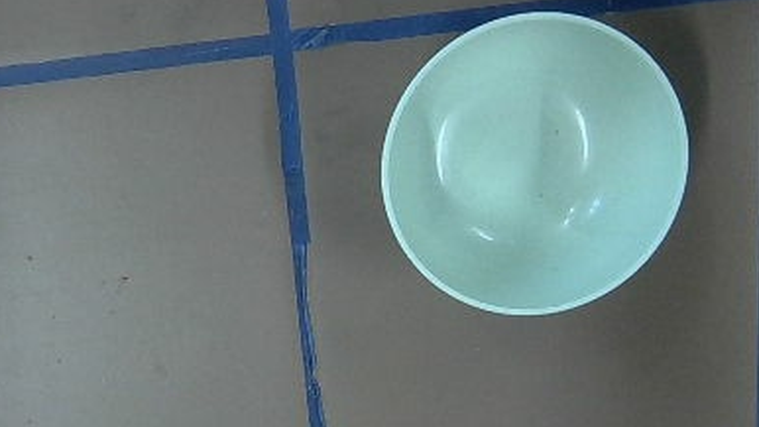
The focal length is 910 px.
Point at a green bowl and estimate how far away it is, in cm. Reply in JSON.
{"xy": [537, 140], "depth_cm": 45.2}
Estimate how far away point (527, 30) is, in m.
0.40
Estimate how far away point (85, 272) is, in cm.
47.4
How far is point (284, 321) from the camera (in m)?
0.48
